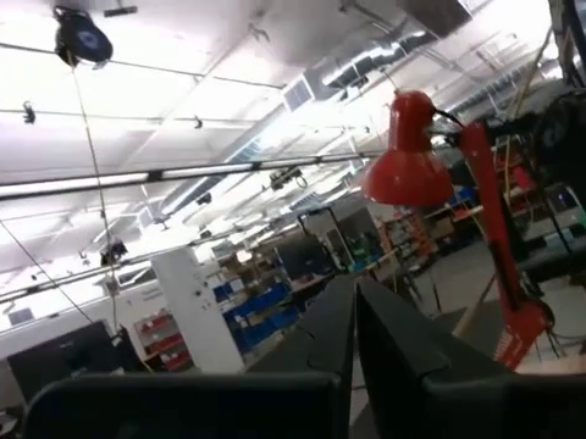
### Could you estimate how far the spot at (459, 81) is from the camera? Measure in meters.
Its depth is about 4.538 m.

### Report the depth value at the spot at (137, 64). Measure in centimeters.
280.8 cm, roughly.

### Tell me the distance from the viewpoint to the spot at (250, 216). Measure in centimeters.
504.5 cm or so.

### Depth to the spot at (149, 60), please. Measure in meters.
I'd say 2.830 m.

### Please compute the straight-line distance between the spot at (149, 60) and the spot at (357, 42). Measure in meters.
They're about 1.849 m apart.

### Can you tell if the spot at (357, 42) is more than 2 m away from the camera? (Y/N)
Y.

